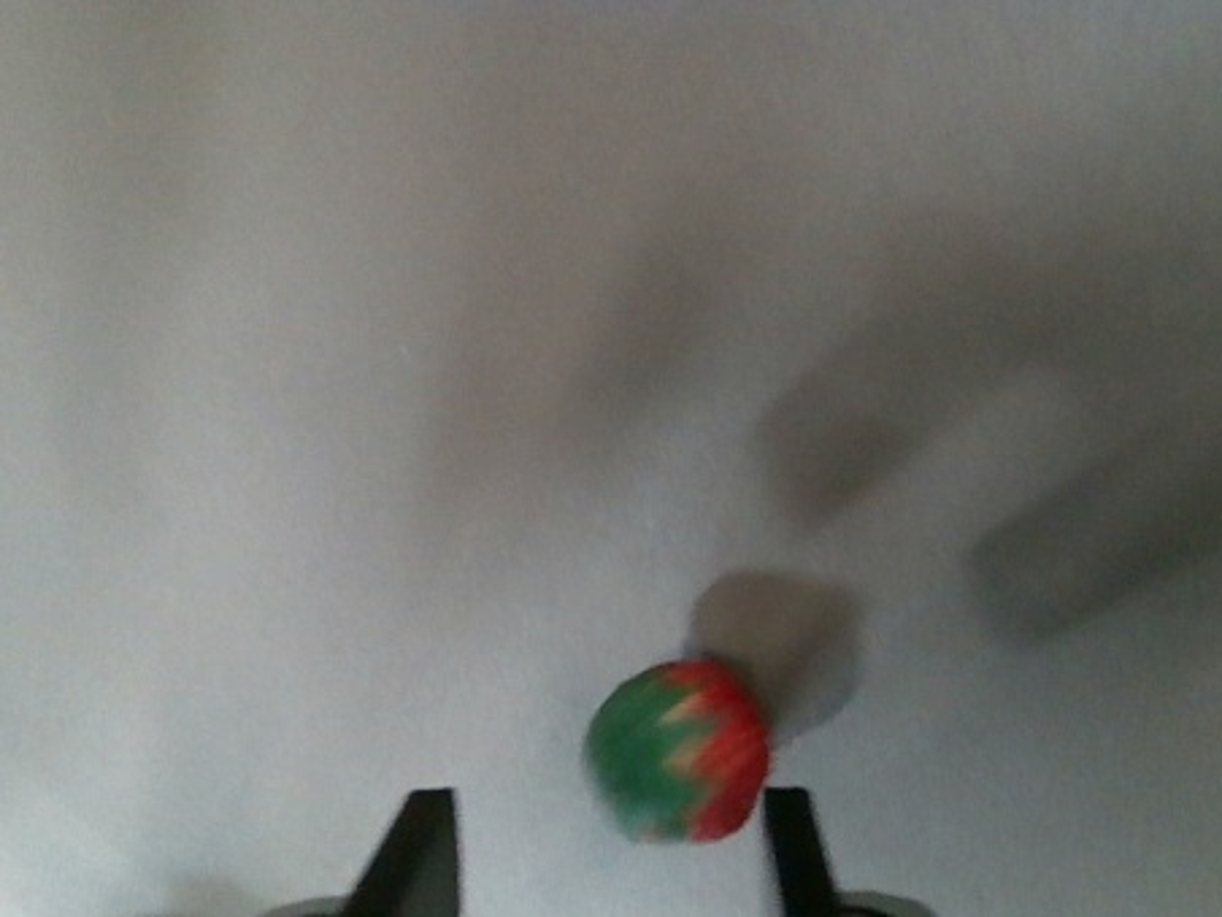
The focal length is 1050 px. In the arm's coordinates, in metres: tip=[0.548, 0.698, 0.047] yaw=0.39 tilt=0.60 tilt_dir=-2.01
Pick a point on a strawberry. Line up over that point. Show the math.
Strawberry: pixel (677, 753)
Where the gripper would land: (656, 768)
Offset right in the image ≈ 0.003 m
Offset up in the image ≈ 0.002 m
Image right, in the arm's axes = (cos(yaw), sin(yaw)) = (cos(0.39), sin(0.39)) = (0.925, 0.380)
Image up, in the arm's axes = (-sin(yaw), cos(yaw)) = (-0.380, 0.925)
Move = offset right × image right + offset up × image up = 0.003 × (0.925, 0.380) + 0.002 × (-0.380, 0.925) = (0.002, 0.003) m
Target = tip + move = (0.548, 0.698) + (0.002, 0.003) = (0.550, 0.701) m
Distance to move = √(0.002² + 0.003²) = 0.004 m
Lined up already (within 0.02 m)? 0.004 < 0.02, so yes
